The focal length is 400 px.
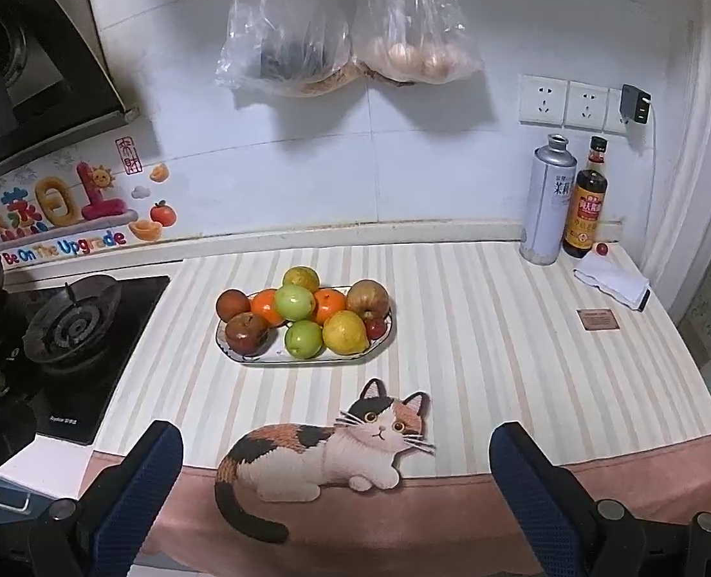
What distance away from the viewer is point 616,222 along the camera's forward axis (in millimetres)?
740

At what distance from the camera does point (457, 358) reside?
0.57 meters

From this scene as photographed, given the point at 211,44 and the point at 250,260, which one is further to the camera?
the point at 250,260

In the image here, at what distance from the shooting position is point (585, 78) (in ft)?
1.81

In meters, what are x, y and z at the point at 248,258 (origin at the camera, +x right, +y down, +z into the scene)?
(-0.223, -0.065, 0.813)

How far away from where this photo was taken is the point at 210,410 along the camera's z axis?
1.746ft

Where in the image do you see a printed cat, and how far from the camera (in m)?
(330, 449), 0.477 m

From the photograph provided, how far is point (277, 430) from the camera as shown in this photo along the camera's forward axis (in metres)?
0.50

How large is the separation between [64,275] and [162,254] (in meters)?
0.34

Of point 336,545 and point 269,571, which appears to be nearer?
point 336,545

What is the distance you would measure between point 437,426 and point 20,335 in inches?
36.41

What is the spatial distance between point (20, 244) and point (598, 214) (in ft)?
4.59

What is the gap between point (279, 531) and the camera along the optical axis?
39.3 centimetres

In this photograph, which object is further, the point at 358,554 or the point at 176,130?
the point at 176,130

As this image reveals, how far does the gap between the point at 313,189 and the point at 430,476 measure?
542mm

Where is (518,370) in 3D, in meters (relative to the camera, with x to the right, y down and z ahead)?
(0.242, 0.118, 0.543)

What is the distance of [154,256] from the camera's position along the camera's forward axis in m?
0.83

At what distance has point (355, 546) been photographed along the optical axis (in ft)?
1.25
